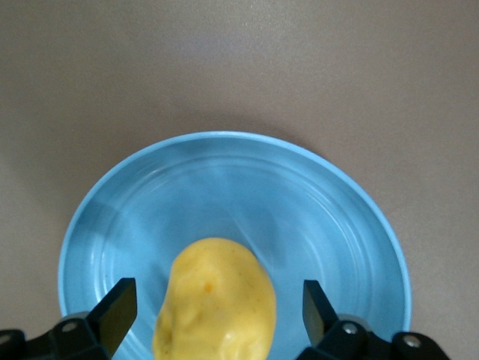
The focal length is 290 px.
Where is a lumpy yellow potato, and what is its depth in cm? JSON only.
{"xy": [217, 315], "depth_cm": 13.0}
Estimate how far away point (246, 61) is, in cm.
15.9
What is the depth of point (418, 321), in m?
0.177
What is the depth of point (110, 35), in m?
0.163
